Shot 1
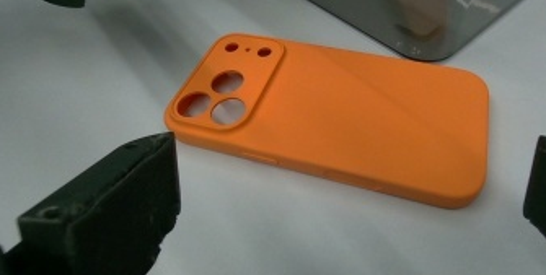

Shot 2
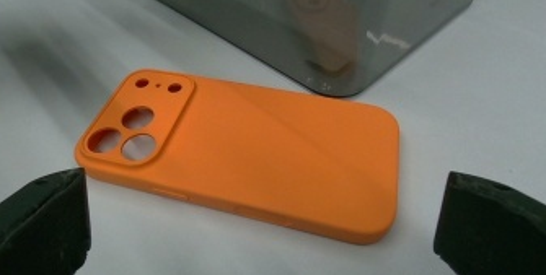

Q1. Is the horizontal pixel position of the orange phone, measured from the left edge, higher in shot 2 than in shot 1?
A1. no

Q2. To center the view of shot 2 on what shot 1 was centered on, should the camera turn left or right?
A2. left

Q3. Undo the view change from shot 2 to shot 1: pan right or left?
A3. right

